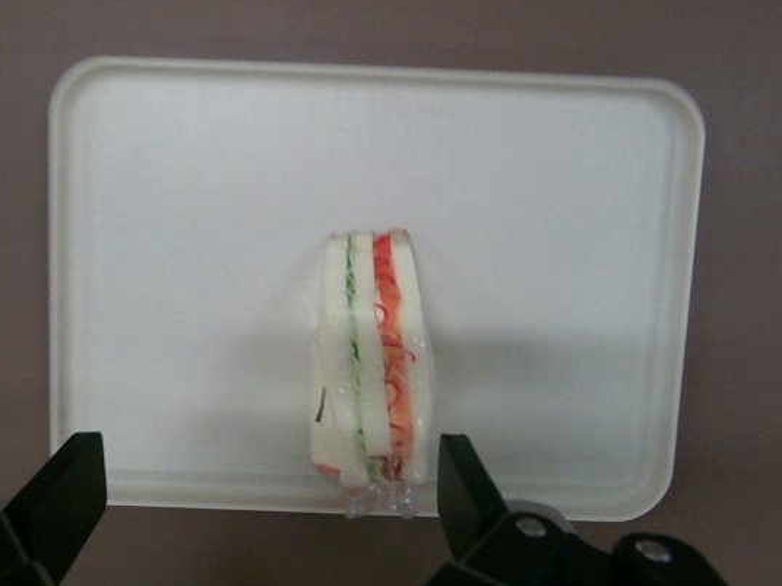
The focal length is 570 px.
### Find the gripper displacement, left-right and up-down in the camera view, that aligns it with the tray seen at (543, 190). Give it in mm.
146 millimeters right, 64 millimeters up

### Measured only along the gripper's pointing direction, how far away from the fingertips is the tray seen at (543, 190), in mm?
184 millimeters

